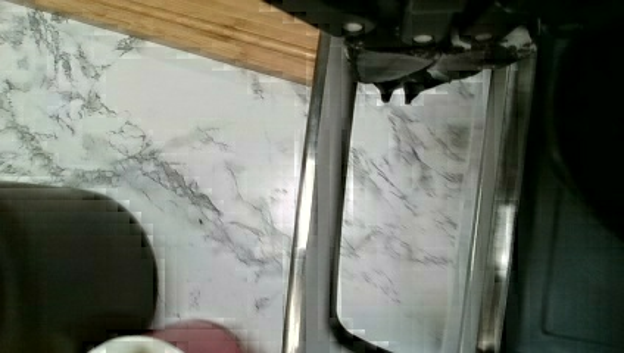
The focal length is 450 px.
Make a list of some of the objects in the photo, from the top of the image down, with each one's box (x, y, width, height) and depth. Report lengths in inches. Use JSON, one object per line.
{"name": "wooden cutting board", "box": [13, 0, 305, 84], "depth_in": 14.1}
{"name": "dark gray round object", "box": [0, 182, 157, 171], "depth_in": 11.7}

